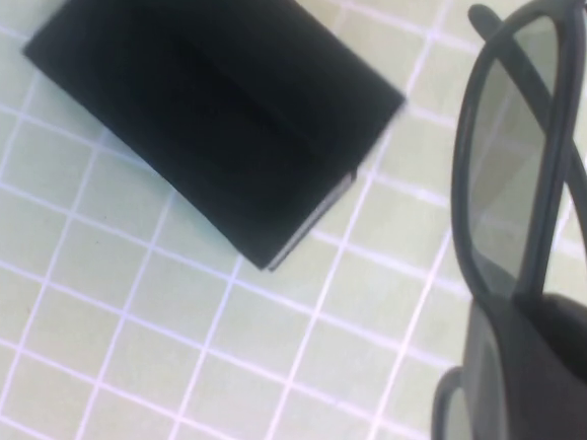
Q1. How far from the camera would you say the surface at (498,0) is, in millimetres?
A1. approx. 319 mm

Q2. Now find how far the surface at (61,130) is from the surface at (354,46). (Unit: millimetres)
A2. approx. 164 mm

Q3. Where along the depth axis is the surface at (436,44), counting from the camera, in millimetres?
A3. approx. 321 mm

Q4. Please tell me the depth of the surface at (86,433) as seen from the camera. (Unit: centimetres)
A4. approx. 33.1 cm

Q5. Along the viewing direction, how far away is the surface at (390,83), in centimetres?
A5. approx. 30.3 cm

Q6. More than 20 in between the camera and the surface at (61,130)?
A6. no

